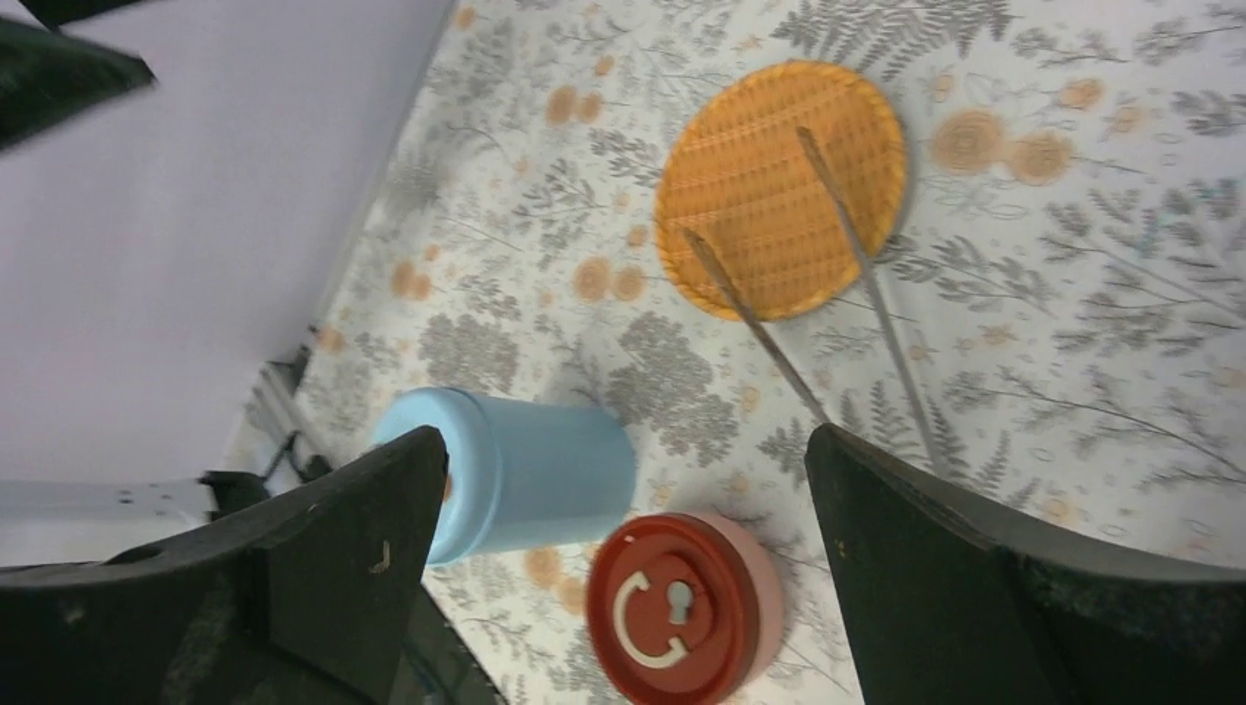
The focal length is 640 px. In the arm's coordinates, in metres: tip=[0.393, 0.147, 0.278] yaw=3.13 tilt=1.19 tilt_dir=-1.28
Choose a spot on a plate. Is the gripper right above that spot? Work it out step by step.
Plate: pixel (766, 176)
Where the gripper would land: (913, 472)
Error right in the image ≈ -0.074 m
Error up in the image ≈ 0.203 m
Image right, in the arm's axes = (cos(yaw), sin(yaw)) = (cos(3.13), sin(3.13)) = (-1.000, 0.012)
Image up, in the arm's axes = (-sin(yaw), cos(yaw)) = (-0.012, -1.000)
Move = error right × image right + error up × image up = -0.074 × (-1.000, 0.012) + 0.203 × (-0.012, -1.000) = (0.072, -0.204) m
Target = tip + move = (0.393, 0.147) + (0.072, -0.204) = (0.465, -0.057) m
Distance to move = √(0.072² + (-0.204)²) = 0.216 m
Lined up (within 0.02 m)? 0.216 ≥ 0.02, so no
